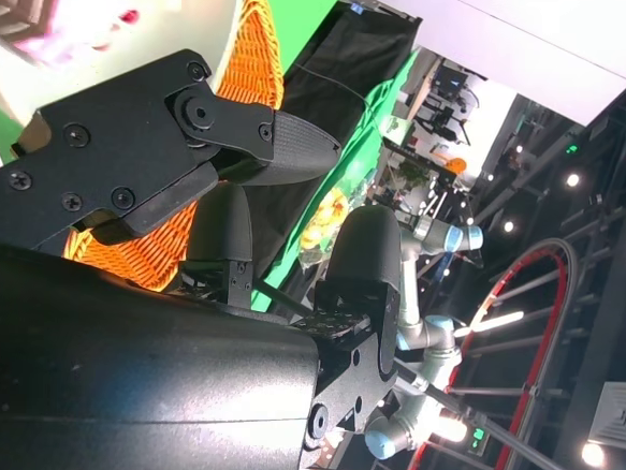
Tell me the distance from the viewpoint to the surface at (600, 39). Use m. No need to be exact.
2.15
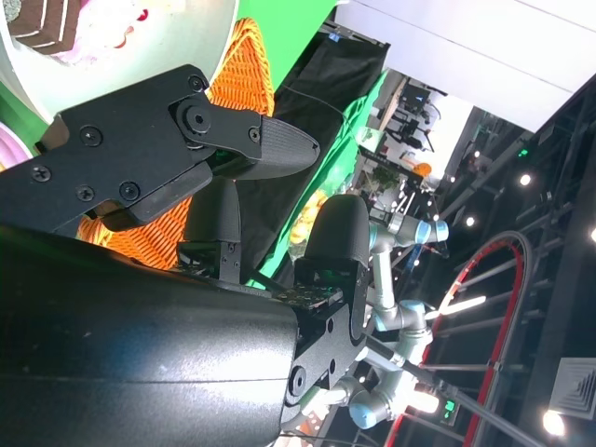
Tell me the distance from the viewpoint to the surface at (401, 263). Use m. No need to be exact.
6.17
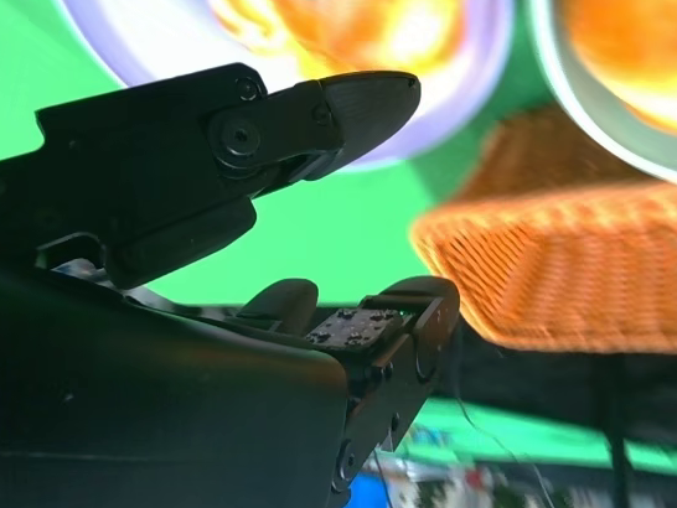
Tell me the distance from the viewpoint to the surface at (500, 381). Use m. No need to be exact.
0.75
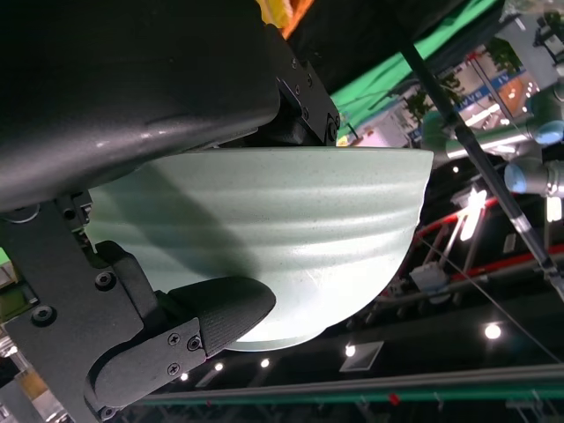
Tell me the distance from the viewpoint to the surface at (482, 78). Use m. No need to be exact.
4.28
